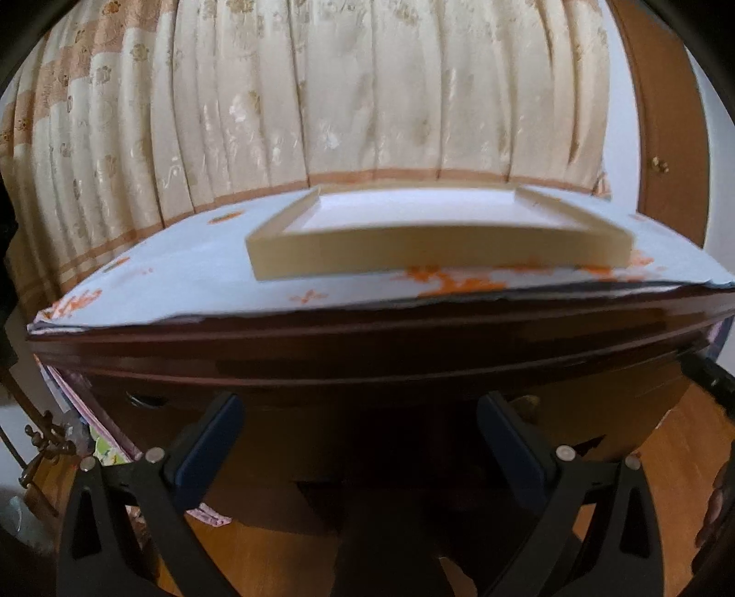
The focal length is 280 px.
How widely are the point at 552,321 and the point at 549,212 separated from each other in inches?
8.83

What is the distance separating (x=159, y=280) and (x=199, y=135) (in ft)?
1.83

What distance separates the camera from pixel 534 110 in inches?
18.59

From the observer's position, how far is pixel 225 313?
0.15 m

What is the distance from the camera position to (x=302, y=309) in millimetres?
151

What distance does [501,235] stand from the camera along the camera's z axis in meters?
0.17

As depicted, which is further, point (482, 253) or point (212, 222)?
point (212, 222)

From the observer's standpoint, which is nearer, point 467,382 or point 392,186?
point 467,382

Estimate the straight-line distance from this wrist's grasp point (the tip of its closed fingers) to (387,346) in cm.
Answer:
2.9

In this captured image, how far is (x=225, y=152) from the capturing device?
56.4cm

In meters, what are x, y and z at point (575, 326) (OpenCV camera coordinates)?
(0.140, 0.008, 0.144)

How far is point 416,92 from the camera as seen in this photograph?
0.50 metres

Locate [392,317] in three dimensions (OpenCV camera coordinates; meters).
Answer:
(0.017, 0.002, 0.146)

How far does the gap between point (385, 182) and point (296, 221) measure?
1.474ft

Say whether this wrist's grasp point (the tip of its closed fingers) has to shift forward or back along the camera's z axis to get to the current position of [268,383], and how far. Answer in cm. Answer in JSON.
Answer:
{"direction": "forward", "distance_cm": 3.5}

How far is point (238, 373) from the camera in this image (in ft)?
0.53

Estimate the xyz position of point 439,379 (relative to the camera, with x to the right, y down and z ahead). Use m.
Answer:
(0.047, 0.039, 0.160)

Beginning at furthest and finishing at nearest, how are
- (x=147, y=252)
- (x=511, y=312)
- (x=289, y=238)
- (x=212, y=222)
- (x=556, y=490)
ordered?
(x=212, y=222), (x=147, y=252), (x=289, y=238), (x=511, y=312), (x=556, y=490)

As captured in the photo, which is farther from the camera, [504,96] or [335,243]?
[504,96]

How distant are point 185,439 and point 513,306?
169 millimetres

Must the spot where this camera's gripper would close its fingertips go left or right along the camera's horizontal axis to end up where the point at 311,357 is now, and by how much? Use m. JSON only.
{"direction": "left", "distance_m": 0.027}

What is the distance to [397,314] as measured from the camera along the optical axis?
0.485 ft

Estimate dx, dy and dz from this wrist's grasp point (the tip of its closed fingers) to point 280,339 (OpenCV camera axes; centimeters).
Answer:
(-4.3, -2.1, 1.7)

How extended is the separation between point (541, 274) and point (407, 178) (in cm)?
56.3

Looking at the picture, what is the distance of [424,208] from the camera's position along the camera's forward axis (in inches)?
13.18

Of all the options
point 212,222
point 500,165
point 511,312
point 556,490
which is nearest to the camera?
point 556,490

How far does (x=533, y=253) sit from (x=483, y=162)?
57.4 centimetres
